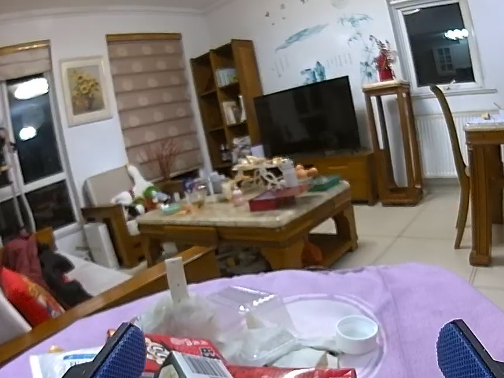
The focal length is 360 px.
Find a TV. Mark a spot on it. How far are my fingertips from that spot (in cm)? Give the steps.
Where the fingertips would meet: at (289, 329), depth ≈ 12.9 cm
TV: at (309, 117), depth ≈ 357.8 cm
Ahead = object depth - fingertip depth = 357.8 - 12.9 = 344.9 cm
Right of the fingertips ≈ 23.2 cm
Down from the fingertips ≈ -118.0 cm
Straight-line distance = √(ahead² + right² + down²) = √(344.9² + 23.2² + (-118.0)²) = 365.3 cm
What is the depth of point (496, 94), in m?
2.76
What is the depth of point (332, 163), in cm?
343.3
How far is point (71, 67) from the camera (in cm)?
303.8
